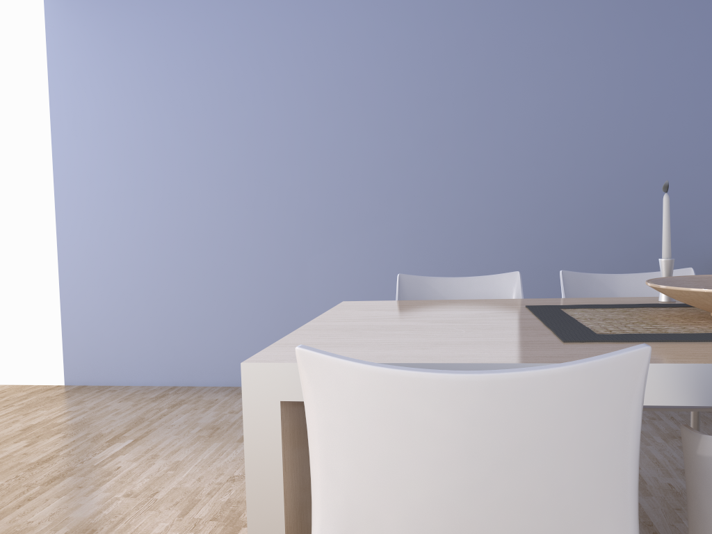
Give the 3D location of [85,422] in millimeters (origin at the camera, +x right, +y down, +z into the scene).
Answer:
(-1429, 820, 3253)

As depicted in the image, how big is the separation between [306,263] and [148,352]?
3.97 ft

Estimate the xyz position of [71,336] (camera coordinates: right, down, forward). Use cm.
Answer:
(-189, 46, 411)

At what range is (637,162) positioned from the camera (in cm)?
350

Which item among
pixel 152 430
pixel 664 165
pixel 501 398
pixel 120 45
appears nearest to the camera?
pixel 501 398

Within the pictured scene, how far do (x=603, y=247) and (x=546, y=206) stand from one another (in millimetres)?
399

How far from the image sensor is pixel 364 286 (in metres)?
3.78

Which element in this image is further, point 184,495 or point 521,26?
point 521,26

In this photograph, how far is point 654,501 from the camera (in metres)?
2.10

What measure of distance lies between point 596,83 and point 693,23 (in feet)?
1.95

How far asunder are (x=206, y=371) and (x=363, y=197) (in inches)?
59.2

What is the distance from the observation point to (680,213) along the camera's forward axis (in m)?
3.47

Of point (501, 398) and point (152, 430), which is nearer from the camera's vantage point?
point (501, 398)

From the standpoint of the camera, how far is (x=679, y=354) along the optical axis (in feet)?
3.37

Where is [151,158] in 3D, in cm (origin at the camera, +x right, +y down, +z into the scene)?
(-131, -70, 395)

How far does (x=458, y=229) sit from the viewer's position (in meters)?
3.67

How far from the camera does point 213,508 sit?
84.8 inches

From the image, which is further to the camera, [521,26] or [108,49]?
[108,49]

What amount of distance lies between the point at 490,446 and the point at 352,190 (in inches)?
122

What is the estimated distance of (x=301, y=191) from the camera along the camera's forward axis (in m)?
3.81

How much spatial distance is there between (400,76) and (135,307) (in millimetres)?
2235

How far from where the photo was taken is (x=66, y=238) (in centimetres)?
408

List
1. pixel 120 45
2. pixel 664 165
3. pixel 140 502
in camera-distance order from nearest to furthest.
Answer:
1. pixel 140 502
2. pixel 664 165
3. pixel 120 45
